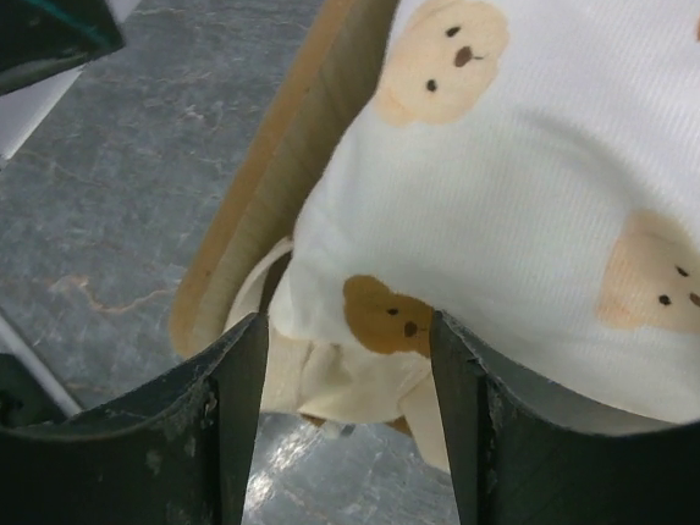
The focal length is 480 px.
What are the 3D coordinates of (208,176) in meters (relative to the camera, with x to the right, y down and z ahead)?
(-0.111, -0.068, 0.376)

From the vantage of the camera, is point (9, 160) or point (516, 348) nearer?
point (516, 348)

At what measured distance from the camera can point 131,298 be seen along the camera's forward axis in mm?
366

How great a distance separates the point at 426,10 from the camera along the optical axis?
0.13m

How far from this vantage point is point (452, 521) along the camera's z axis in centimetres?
27.7

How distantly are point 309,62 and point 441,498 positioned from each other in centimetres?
25.0

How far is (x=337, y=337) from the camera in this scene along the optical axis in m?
0.17

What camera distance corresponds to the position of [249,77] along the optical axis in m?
0.39

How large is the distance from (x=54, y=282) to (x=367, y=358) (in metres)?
0.33

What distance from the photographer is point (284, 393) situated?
0.595 feet

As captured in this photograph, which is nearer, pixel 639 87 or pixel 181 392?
pixel 181 392

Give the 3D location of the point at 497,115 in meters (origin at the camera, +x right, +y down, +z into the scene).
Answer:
(0.036, -0.036, 0.117)

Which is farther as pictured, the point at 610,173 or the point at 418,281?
the point at 418,281

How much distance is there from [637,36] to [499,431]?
9.7cm

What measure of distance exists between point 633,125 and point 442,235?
0.05 metres

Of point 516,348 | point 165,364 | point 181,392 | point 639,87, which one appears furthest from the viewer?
point 165,364

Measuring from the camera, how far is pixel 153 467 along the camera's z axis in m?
0.07

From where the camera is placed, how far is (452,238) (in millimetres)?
127

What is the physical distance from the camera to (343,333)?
0.17 m

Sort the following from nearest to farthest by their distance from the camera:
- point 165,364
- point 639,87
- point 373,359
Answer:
point 639,87, point 373,359, point 165,364

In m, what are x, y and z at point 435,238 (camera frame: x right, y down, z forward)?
(0.023, -0.006, 0.129)

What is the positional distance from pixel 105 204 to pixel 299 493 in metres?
0.28
